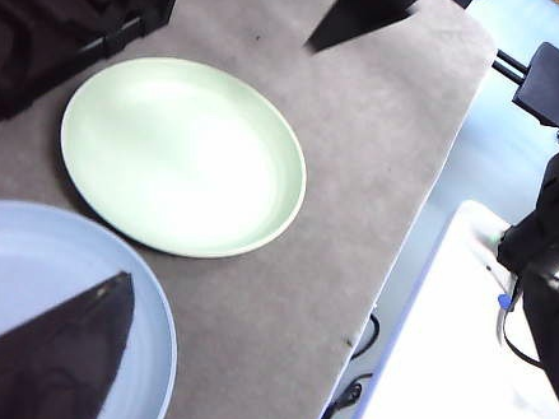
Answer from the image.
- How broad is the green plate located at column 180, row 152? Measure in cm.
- 20 centimeters.
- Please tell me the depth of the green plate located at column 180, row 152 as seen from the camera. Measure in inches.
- 20 inches.
